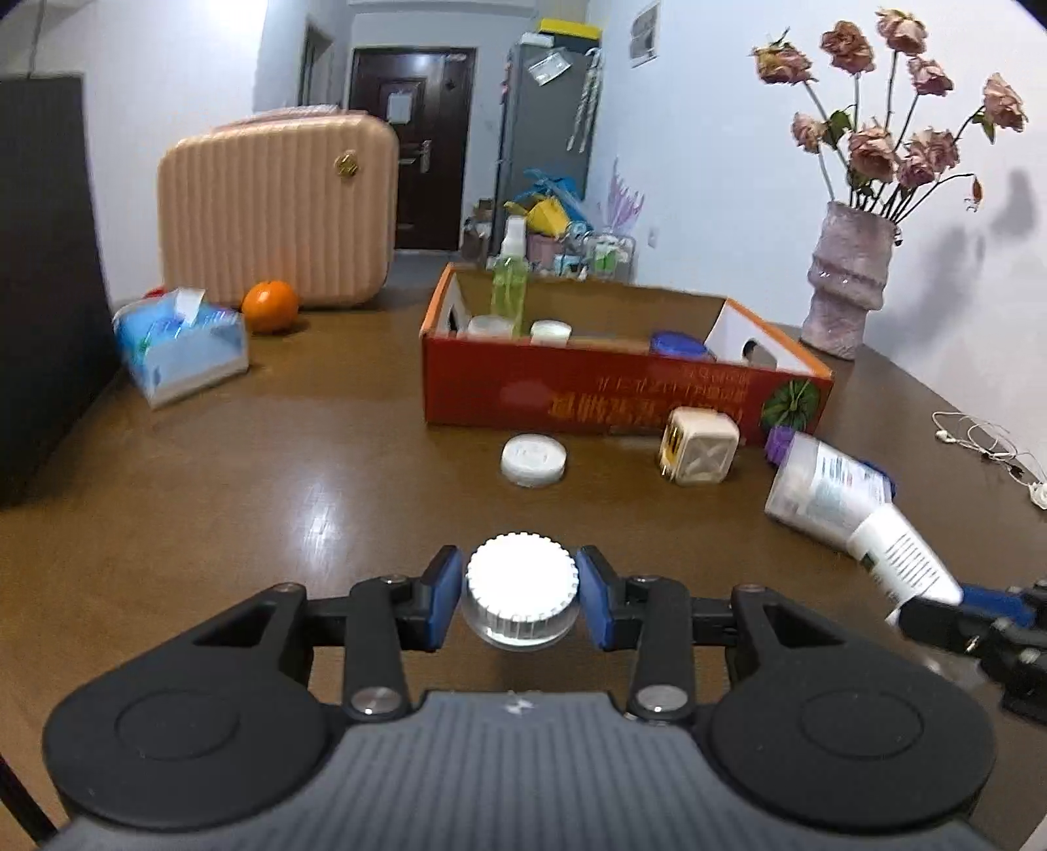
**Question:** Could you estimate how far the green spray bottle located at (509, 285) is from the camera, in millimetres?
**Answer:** 475 mm

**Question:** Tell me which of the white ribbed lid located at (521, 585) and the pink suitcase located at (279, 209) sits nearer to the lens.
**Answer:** the white ribbed lid

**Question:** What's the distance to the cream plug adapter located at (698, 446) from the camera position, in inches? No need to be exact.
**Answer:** 12 in

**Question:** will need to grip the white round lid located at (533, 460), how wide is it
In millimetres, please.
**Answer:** 42 mm

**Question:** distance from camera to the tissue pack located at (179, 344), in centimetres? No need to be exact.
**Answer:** 33 cm

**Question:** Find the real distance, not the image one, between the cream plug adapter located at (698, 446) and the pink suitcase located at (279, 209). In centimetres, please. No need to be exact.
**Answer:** 50 cm

